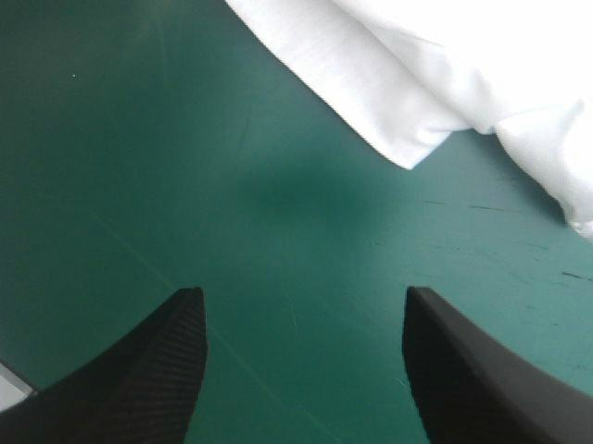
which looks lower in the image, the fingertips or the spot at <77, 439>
the spot at <77, 439>
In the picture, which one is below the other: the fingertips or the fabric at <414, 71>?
the fingertips
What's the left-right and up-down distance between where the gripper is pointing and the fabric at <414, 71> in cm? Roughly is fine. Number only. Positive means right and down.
[+5, -6]
